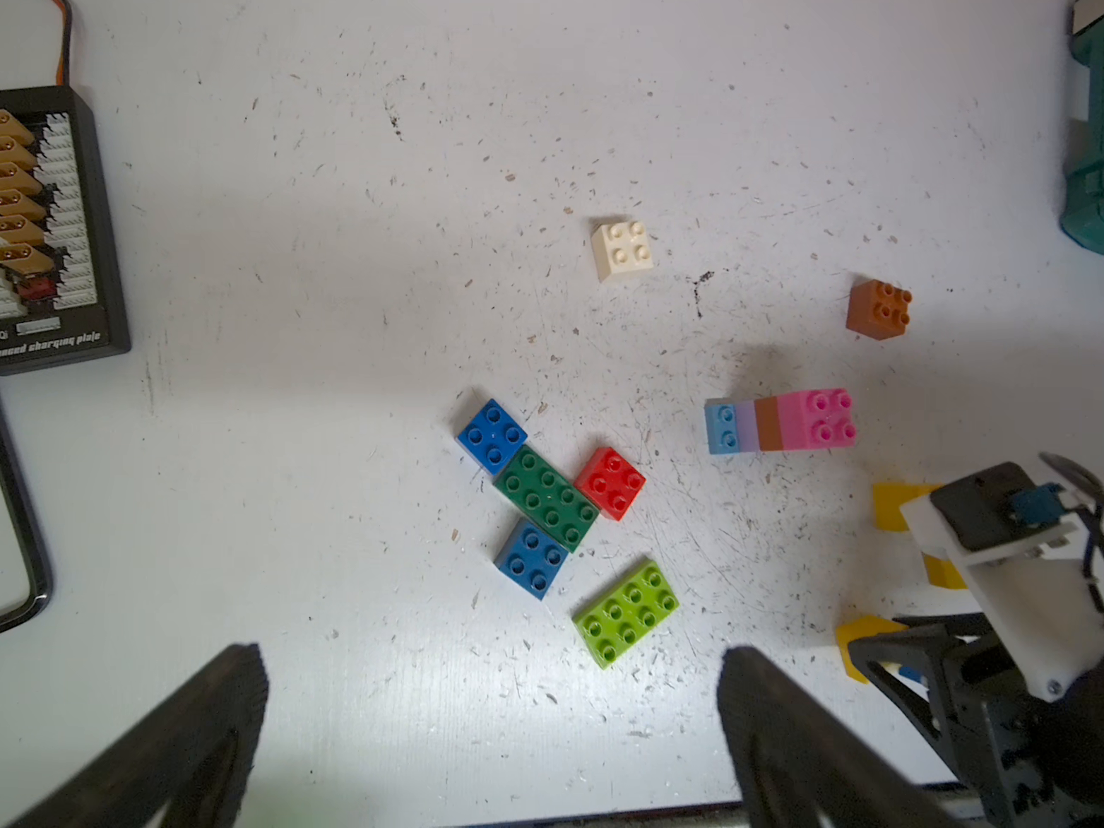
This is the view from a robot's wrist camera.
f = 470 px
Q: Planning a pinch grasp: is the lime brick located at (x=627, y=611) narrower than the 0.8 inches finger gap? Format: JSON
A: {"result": false}
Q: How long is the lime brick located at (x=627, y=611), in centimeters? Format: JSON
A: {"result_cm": 6.3}
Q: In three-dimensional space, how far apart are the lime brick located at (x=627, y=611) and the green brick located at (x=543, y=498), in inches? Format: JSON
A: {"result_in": 3.3}
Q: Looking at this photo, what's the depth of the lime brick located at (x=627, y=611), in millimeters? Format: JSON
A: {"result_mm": 292}
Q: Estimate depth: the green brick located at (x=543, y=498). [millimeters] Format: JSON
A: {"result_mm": 292}
